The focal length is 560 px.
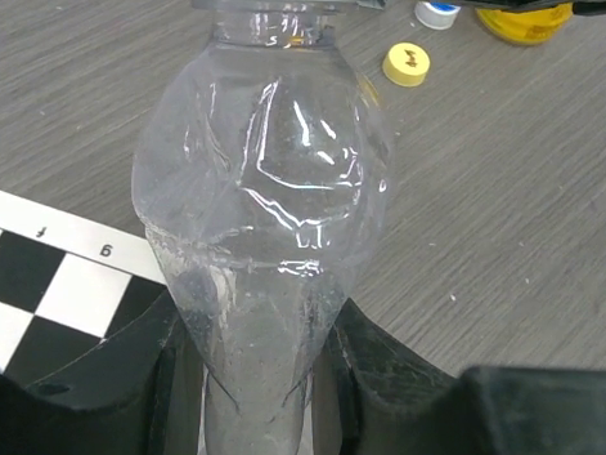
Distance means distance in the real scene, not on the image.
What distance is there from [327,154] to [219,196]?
0.066ft

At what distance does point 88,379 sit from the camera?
76 mm

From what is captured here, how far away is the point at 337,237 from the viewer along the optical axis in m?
0.097

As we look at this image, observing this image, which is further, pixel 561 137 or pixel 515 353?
pixel 561 137

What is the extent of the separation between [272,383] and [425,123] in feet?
1.002

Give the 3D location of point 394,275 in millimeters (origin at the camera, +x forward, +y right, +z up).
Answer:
(320, 51, -27)

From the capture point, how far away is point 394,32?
1.340 ft

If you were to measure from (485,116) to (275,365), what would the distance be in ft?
1.091

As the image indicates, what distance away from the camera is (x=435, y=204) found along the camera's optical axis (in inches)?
13.67

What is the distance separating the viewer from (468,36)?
0.420 metres

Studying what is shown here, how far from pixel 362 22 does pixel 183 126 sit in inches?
13.41

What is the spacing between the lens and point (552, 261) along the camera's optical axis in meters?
0.346

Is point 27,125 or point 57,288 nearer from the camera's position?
point 57,288

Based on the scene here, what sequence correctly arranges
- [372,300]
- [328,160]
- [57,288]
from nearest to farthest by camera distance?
1. [328,160]
2. [57,288]
3. [372,300]

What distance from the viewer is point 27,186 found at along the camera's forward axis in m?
0.302

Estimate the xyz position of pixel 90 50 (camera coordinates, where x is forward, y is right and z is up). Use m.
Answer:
(0.351, -0.139, 0.115)

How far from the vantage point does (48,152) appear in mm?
313

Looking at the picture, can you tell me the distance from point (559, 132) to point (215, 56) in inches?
13.88

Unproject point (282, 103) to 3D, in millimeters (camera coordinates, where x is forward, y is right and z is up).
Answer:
(97, -4, 22)

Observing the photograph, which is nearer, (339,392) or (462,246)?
(339,392)

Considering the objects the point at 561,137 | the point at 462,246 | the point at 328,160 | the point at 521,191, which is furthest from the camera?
the point at 561,137

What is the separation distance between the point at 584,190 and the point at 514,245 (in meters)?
0.073

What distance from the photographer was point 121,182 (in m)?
0.314
